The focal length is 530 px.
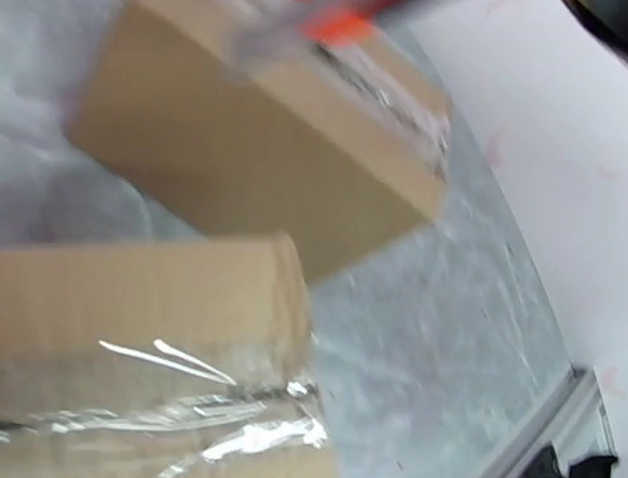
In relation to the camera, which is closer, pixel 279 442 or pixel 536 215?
pixel 279 442

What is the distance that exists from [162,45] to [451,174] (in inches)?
18.57

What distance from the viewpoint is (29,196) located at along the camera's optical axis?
345 millimetres

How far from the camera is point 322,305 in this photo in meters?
0.462

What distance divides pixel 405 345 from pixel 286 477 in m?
0.317

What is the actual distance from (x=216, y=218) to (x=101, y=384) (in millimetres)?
229

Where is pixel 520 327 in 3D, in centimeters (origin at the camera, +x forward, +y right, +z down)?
(64.2, 27.2, 10.7)

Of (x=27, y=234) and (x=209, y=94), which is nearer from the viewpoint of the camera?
(x=209, y=94)

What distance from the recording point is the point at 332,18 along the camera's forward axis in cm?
15.9

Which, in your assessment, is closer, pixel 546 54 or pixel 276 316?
pixel 276 316

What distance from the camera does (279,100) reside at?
0.290 metres

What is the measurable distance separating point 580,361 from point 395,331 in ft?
1.500

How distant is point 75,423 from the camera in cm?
16.5

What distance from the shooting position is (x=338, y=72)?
0.330m

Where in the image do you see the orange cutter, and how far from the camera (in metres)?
(323,11), 0.159 metres

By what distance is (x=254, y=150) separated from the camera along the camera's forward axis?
0.326 m

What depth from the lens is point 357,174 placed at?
31.4 centimetres

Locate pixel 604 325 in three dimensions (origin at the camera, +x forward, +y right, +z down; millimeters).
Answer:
(723, 464, 119)
